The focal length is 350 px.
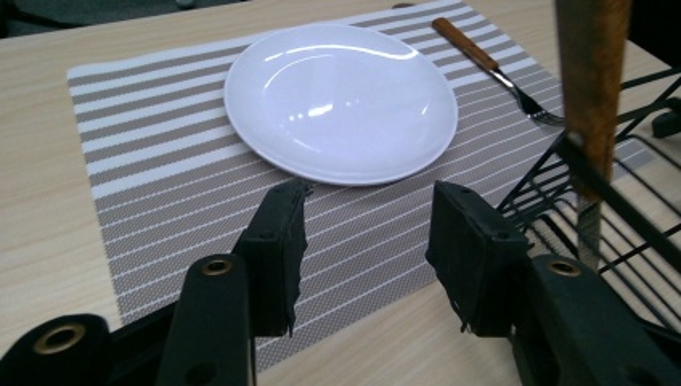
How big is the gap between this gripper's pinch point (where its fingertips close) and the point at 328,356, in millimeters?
124

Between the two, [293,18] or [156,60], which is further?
[293,18]

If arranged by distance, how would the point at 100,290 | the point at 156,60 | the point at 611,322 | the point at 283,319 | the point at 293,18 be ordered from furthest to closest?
the point at 293,18 > the point at 156,60 > the point at 100,290 > the point at 283,319 > the point at 611,322

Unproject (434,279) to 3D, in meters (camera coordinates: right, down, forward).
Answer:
(0.063, 0.057, 0.234)

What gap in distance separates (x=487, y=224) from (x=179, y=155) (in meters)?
0.250

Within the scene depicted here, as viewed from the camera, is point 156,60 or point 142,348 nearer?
point 142,348

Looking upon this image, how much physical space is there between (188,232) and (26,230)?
0.101 metres

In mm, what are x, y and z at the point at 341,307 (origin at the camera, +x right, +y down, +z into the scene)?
(0, 71, 217)

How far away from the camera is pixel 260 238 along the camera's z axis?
7.5 cm

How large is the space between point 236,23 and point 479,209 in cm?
37.5

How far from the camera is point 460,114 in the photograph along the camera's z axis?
32.9cm

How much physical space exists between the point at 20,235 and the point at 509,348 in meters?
0.317

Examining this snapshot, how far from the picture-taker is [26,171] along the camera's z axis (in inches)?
9.74

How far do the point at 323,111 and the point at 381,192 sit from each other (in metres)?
0.093

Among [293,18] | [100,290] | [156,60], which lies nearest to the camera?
[100,290]

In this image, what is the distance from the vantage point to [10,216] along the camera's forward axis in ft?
0.747

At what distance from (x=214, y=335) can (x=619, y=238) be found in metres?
0.320

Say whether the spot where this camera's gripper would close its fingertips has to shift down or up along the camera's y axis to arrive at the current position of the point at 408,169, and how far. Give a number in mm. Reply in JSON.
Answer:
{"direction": "up", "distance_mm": 25}

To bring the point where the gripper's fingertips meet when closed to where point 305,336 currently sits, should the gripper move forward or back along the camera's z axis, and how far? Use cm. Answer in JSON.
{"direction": "forward", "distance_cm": 9.2}

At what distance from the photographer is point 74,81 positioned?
301 millimetres

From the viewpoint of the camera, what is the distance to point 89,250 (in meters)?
0.221

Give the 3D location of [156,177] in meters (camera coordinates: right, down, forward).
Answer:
(-0.135, -0.011, 0.255)

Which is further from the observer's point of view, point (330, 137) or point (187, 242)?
point (330, 137)

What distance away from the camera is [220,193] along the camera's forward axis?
0.832ft

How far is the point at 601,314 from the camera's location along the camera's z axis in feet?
0.186

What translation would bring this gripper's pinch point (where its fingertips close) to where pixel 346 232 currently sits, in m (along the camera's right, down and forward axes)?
(-0.006, 0.020, 0.133)

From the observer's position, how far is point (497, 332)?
0.077 m
